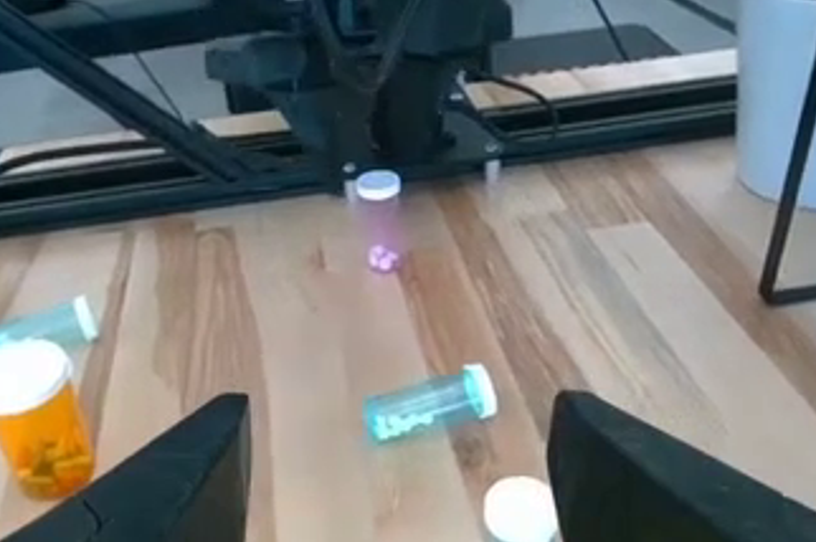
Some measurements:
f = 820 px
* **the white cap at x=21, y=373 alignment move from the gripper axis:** 0.152 m left; 0.113 m down
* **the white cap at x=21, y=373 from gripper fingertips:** 0.307 m
